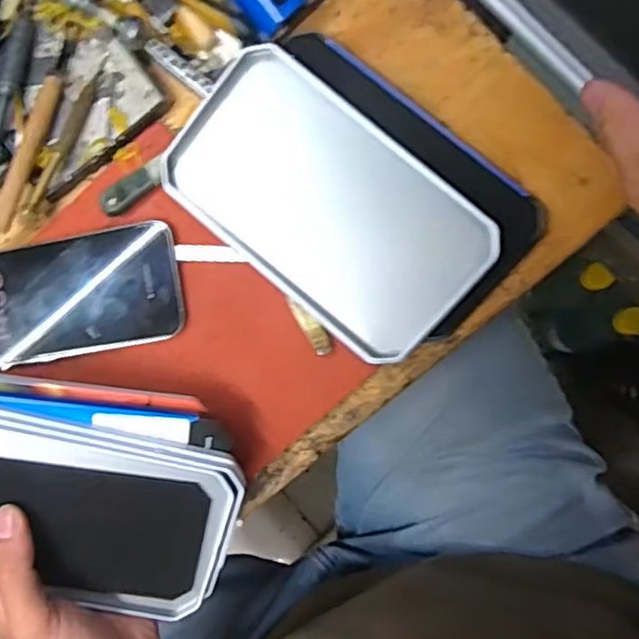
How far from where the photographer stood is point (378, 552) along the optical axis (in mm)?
537

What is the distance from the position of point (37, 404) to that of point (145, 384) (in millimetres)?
75

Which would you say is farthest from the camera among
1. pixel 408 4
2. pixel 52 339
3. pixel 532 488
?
pixel 532 488

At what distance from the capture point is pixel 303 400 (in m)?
0.386

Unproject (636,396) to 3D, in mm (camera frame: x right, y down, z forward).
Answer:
(387, 106, 911)

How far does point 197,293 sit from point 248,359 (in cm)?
5.1

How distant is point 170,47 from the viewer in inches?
15.88

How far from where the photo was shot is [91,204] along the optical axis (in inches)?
15.54

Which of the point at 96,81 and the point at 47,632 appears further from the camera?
the point at 96,81

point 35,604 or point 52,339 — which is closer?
point 35,604

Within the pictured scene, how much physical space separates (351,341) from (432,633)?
0.547ft

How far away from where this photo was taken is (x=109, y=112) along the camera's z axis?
1.318 ft

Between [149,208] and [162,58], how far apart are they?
8.8 centimetres

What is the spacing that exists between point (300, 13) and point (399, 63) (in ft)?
0.208

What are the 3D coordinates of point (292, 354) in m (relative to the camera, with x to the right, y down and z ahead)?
(-0.019, 0.022, 0.385)

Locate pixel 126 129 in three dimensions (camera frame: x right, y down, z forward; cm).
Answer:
(-12.0, -11.4, 39.4)

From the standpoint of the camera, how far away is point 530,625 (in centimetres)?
35.6

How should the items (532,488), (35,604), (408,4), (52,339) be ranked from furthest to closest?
(532,488) → (408,4) → (52,339) → (35,604)

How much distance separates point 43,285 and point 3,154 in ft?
0.282

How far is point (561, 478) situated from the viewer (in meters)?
0.502

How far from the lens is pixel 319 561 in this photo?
558 millimetres

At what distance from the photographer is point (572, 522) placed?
504 millimetres

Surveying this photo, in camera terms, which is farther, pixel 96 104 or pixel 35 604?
pixel 96 104
